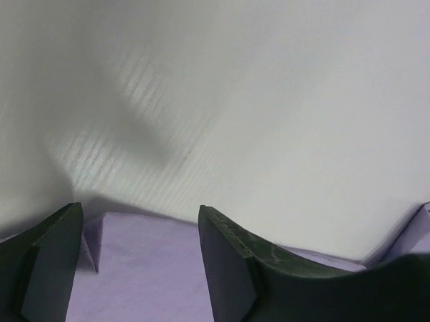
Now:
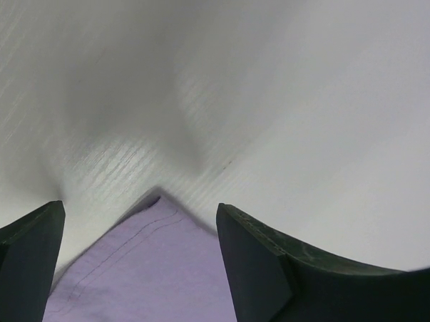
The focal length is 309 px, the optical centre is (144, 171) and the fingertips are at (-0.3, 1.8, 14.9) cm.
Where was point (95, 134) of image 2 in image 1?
[57, 137]
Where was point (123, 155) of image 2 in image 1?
[87, 156]
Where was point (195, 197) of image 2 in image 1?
[163, 192]
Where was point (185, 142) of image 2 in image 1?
[141, 140]
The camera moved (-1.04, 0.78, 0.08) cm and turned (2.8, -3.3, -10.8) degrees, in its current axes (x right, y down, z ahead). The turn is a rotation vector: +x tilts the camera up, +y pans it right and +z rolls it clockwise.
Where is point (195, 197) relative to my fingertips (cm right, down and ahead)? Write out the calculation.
Same point in image 1: (163, 192)
Lens distortion: small
Without the rotation = (163, 192) rotated by (-2.8, 3.3, 10.8) degrees = (175, 212)
Disparity in x = 175 - 195 = -20 px
Pixels from centre = 175 - 144 = 31 px
Depth = (focal length * move right - pixels from centre * move ahead) / disparity = (309 * (-1.04) - 31 * 0.08) / (-20) = (-321.36 - 2.48) / (-20) = -323.84 / (-20) = 16.2 cm
Right of the camera = (x - centre x) * depth / focal length = (195 - 144) * 16.2 / 309 = 2.7 cm
Down from the camera = (y - centre y) * depth / focal length = (197 - 171) * 16.2 / 309 = 1.4 cm
From the fingertips = (right, down, depth) - fingertips = (2.7, 1.4, 16.2) - (-0.3, 1.8, 14.9) = (3.0, -0.4, 1.3) cm
Between the fingers? maybe
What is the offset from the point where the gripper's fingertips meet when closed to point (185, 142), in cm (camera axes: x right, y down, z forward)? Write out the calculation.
Same point in image 1: (141, 140)
Lens distortion: small
Without the rotation = (141, 140) rotated by (-2.8, 3.3, 10.8) degrees = (163, 157)
Disparity in x = 163 - 185 = -22 px
Pixels from centre = 163 - 144 = 19 px
Depth = (focal length * move right - pixels from centre * move ahead) / disparity = (309 * (-1.04) - 19 * 0.08) / (-22) = (-321.36 - 1.52) / (-22) = -322.88 / (-22) = 14.7 cm
Right of the camera = (x - centre x) * depth / focal length = (185 - 144) * 14.7 / 309 = 2.0 cm
Down from the camera = (y - centre y) * depth / focal length = (142 - 171) * 14.7 / 309 = -1.4 cm
From the fingertips = (right, down, depth) - fingertips = (2.0, -1.4, 14.7) - (-0.3, 1.8, 14.9) = (2.3, -3.2, -0.2) cm
Between the fingers? no
